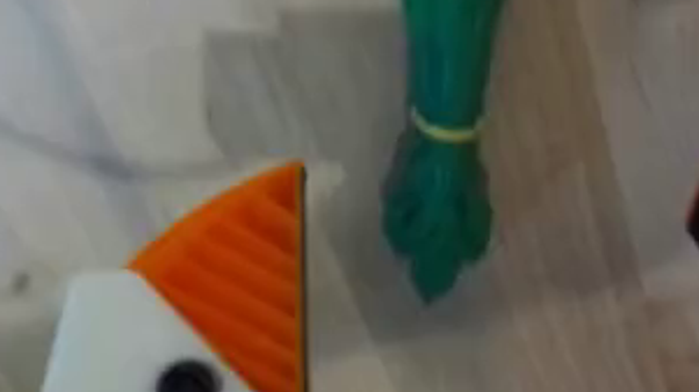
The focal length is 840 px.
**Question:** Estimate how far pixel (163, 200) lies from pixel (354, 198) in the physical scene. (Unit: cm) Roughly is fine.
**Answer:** 6

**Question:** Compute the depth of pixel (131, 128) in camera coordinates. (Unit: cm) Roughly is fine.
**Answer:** 26

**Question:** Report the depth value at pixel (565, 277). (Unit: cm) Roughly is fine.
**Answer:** 28

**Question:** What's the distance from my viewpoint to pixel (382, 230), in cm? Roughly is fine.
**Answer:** 27

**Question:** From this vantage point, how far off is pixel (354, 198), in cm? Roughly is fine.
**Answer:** 27

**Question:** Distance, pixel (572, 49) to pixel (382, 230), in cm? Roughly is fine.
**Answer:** 8

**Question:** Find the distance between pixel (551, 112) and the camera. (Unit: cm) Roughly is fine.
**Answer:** 26

